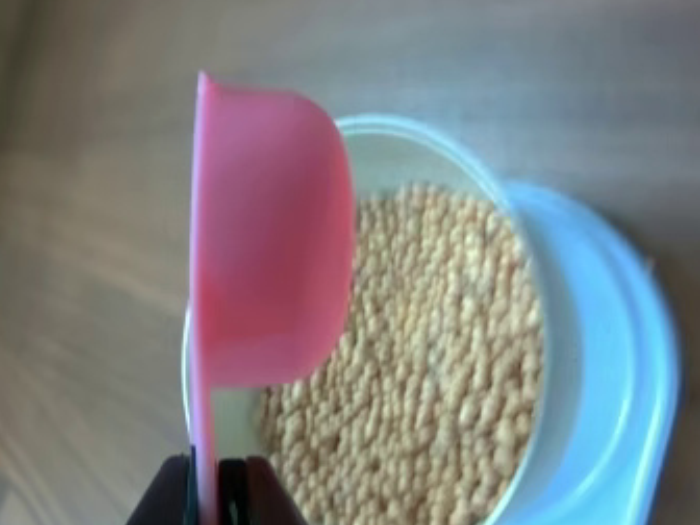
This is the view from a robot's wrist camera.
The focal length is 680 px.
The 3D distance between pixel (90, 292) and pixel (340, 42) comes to 13 inches.
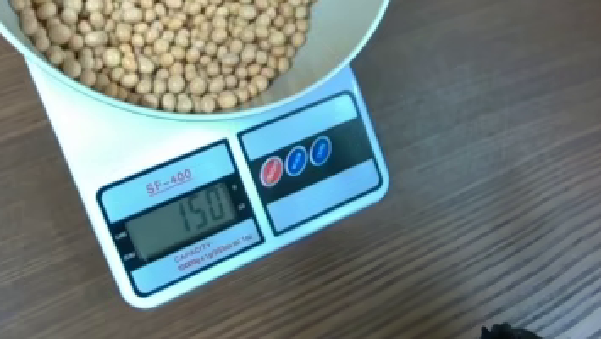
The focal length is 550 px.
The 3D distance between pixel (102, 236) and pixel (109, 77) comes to 3 inches.
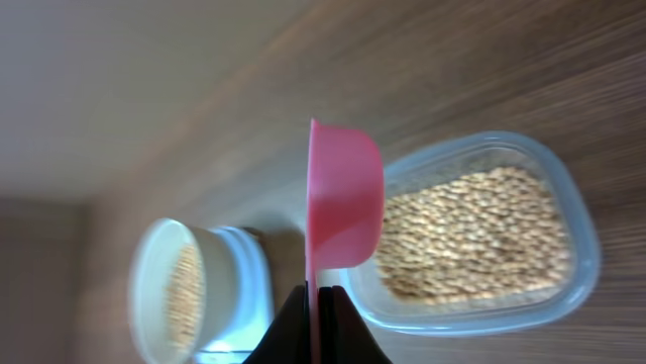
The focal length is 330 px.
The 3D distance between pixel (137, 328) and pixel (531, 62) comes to 20 inches.
